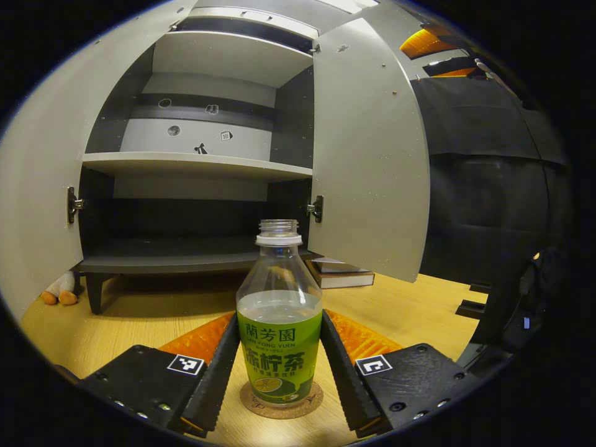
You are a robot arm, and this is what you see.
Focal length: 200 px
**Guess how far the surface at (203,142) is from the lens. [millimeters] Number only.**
509

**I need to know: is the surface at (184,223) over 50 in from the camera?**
nope

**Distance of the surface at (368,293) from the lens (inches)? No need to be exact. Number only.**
18

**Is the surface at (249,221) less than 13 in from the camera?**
nope

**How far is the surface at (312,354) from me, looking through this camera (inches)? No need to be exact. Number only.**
4

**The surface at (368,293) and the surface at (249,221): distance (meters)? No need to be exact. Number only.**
0.42

